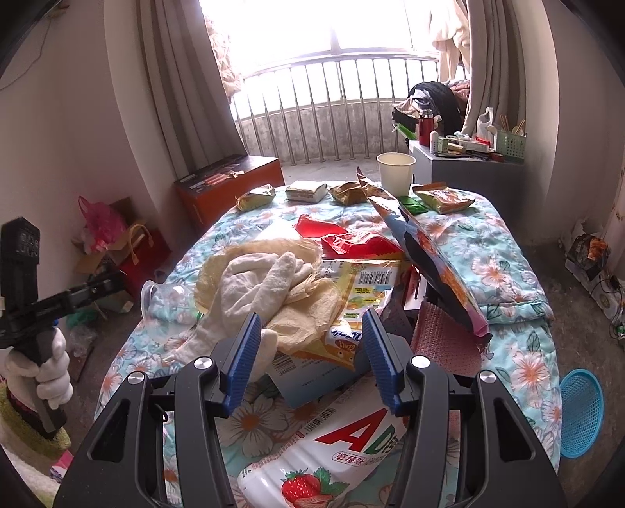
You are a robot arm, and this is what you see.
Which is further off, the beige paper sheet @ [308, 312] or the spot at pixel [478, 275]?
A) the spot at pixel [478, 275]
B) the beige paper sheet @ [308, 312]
A)
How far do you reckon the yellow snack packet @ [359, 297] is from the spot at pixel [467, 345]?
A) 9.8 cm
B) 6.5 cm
A)
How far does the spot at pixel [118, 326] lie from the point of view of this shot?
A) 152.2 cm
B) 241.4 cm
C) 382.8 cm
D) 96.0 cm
D)
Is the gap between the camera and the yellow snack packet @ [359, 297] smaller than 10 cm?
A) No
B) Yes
A)
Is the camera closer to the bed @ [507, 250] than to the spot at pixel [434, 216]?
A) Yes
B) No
A)
